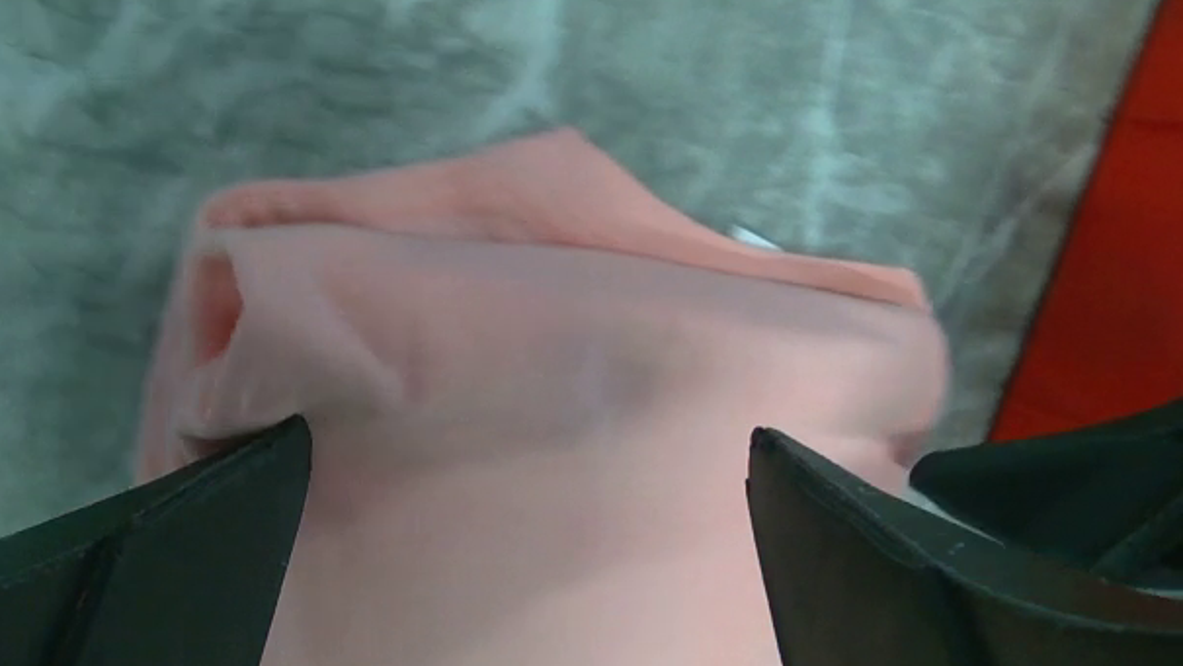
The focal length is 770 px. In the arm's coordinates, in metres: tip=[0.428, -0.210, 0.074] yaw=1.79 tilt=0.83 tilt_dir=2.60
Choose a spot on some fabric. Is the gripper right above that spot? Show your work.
Fabric: at (533, 366)
Where the gripper would land: (469, 407)
Error right in the image ≈ 0.017 m
Error up in the image ≈ 0.006 m
Image right, in the arm's axes = (cos(yaw), sin(yaw)) = (cos(1.79), sin(1.79)) = (-0.217, 0.976)
Image up, in the arm's axes = (-sin(yaw), cos(yaw)) = (-0.976, -0.217)
Move = error right * image right + error up * image up = 0.017 * (-0.217, 0.976) + 0.006 * (-0.976, -0.217) = (-0.010, 0.015) m
Target = tip + move = (0.428, -0.210) + (-0.010, 0.015) = (0.418, -0.195) m
Length of the move = sqrt((-0.010)^2 + 0.015^2) = 0.018 m
Lined up (within 0.02 m)? 0.018 < 0.02, so yes
